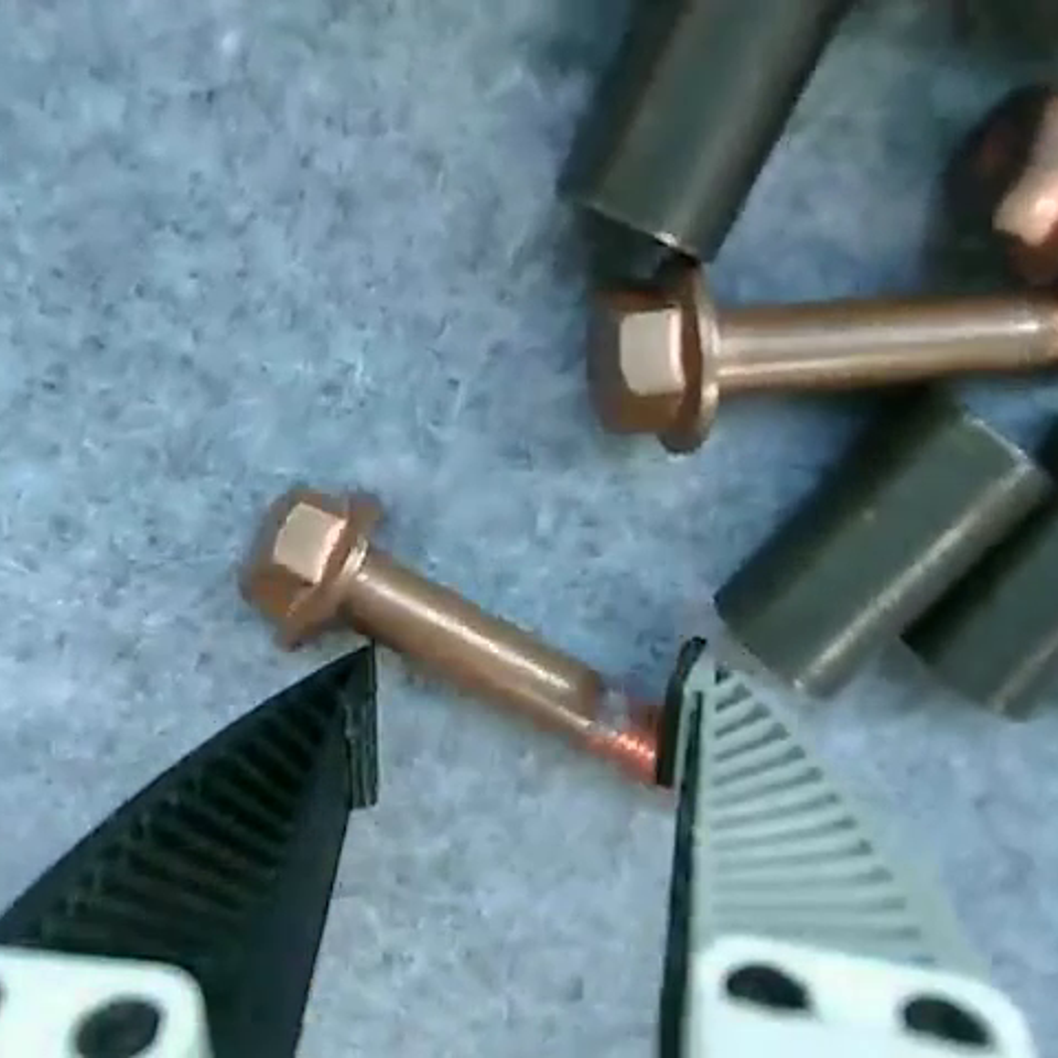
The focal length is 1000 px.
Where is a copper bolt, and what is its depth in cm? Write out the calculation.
Position in the image: (430, 622)
Opposite edges: (255, 542), (598, 675)
Apparent size = √((598 − 255)² + (675 − 542)²) = 368 px
Real size ≈ 4.4 cm
Distance = focal length × real size / apparent size = 1000 × 4.4 / 368 = 12.0 cm
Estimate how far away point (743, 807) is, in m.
0.096
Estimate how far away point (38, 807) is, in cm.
12.9
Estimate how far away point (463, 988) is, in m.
0.143
